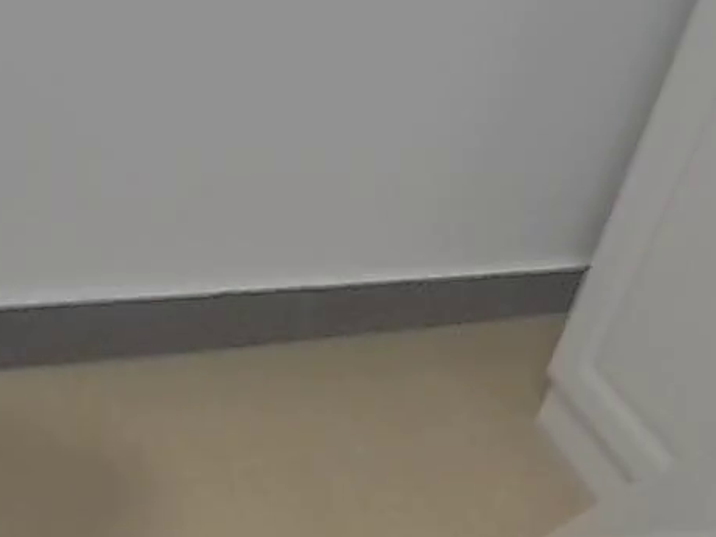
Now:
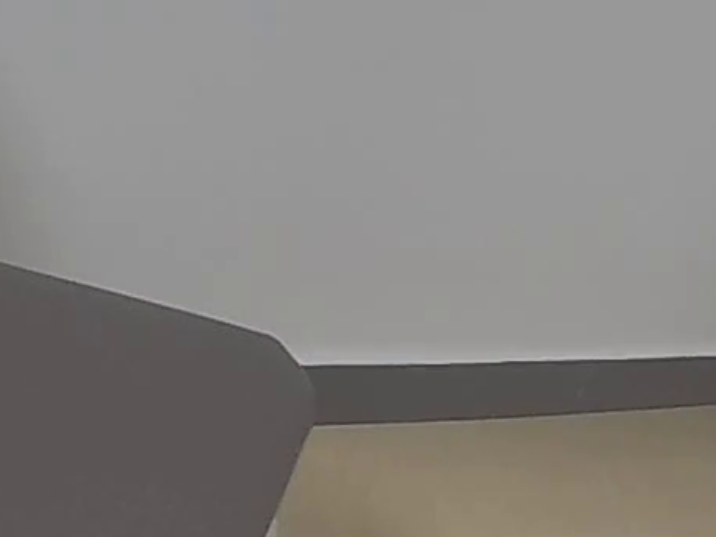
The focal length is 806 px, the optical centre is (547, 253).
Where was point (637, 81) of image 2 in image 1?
[336, 11]
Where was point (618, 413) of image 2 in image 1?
[345, 341]
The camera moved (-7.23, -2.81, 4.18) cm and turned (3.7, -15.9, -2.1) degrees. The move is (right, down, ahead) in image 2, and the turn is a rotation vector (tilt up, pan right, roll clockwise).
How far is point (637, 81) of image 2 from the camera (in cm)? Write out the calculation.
Same point in image 1: (336, 11)
Lens distortion: too large to triangulate
Depth by eye: about 81.2 cm
